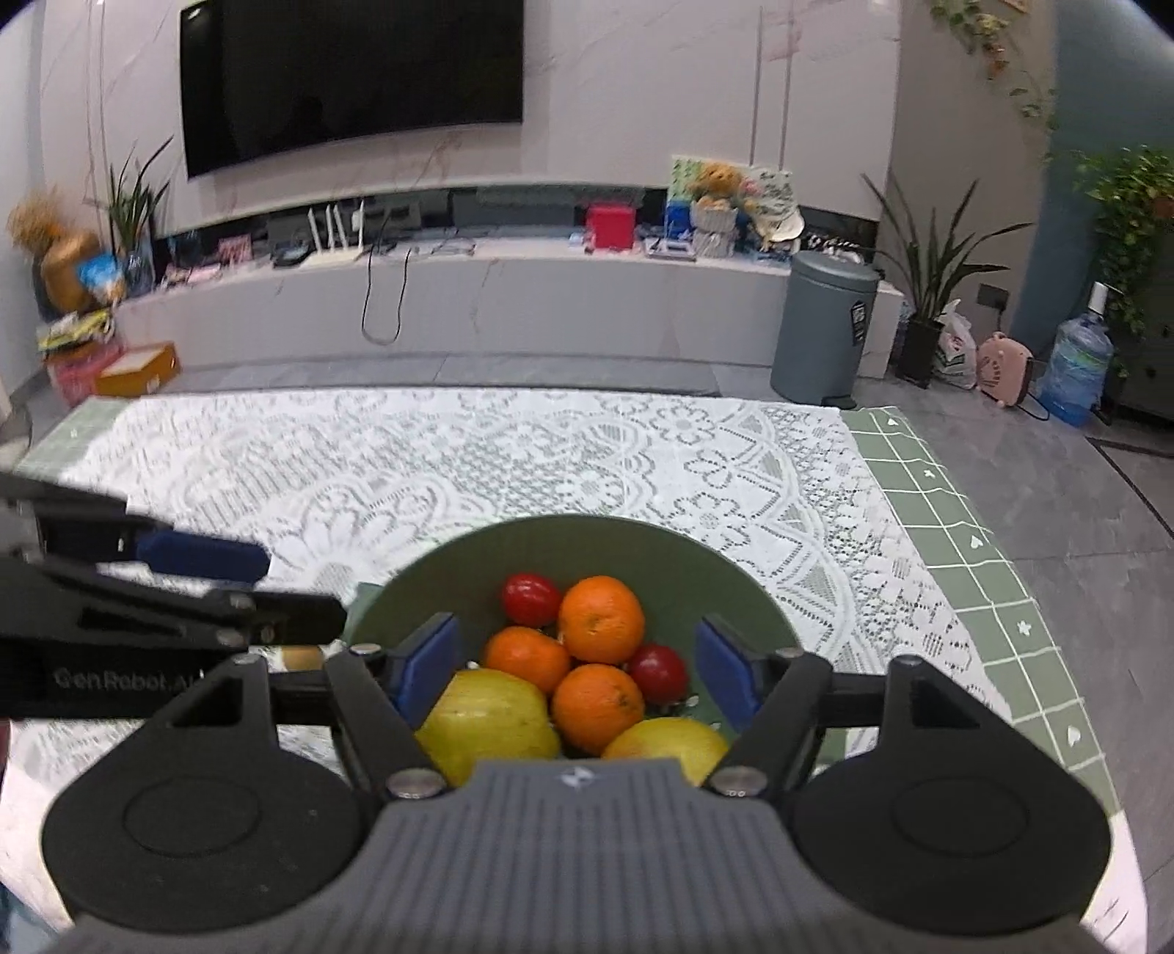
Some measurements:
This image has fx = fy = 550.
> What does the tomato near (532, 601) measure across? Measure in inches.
roughly 1.2 inches
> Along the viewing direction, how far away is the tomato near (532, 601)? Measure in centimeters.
roughly 27.2 centimeters
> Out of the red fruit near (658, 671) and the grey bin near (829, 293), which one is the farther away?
the grey bin
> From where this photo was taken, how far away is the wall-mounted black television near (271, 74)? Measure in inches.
roughly 44.5 inches
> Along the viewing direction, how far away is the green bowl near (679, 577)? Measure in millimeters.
roughly 275 millimeters
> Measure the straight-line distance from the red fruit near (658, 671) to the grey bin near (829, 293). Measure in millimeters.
roughly 1268 millimeters
